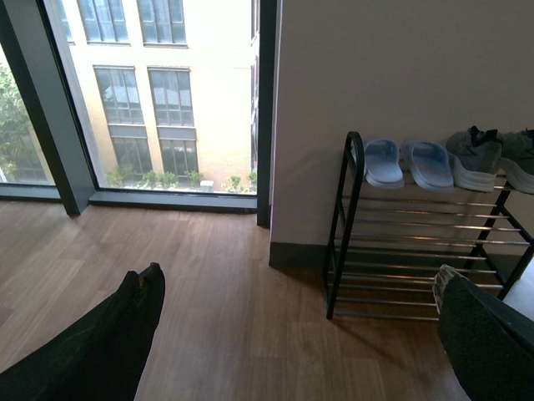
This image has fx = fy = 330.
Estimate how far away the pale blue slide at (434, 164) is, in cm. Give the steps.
Real span ≈ 8.5 cm
Edge pixels: (410, 170), (448, 161)
Span in the image = √((448 − 410)² + (170 − 161)²) = 39 px
Depth = focal length × real span ÷ span in the image = 330 × 8.5 ÷ 39 = 71.9 cm
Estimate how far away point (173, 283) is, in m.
1.089
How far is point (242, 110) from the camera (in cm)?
137.8
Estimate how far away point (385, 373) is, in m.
0.819
